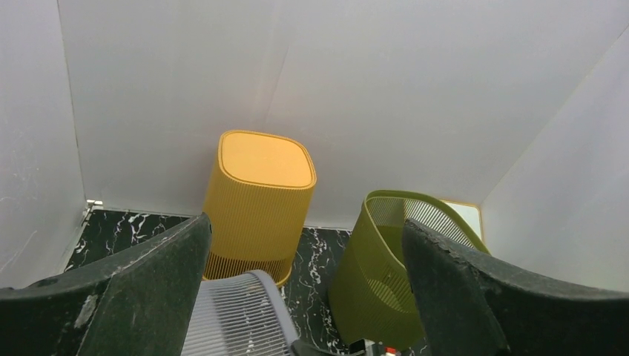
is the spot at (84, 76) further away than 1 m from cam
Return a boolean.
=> false
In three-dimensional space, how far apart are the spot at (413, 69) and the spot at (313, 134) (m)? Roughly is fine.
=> 0.29 m
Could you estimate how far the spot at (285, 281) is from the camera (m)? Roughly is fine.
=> 0.79 m
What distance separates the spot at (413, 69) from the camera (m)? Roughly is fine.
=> 0.77 m
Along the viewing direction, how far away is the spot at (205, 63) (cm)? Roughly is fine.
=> 68 cm
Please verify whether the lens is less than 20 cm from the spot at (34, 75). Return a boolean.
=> false
